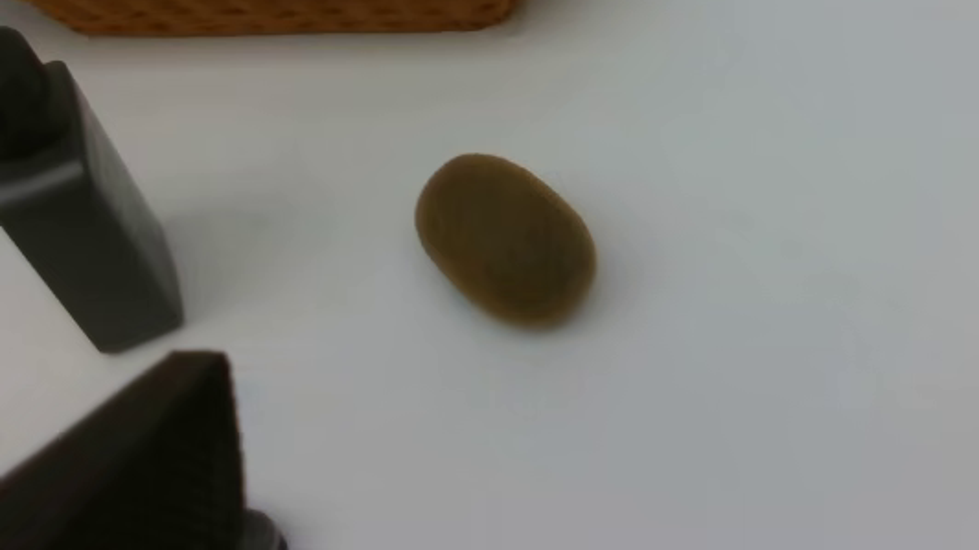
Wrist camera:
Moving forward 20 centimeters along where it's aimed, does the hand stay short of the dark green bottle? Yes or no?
yes
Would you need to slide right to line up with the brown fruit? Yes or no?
no
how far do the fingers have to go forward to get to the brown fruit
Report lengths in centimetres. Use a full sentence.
In the gripper's forward direction, the gap from the tips to the brown fruit measures 27.6 centimeters.
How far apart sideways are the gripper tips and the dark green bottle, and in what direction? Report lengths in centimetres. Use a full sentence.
Measured sideways from the fingers, the position of the dark green bottle is 17.7 centimeters left.
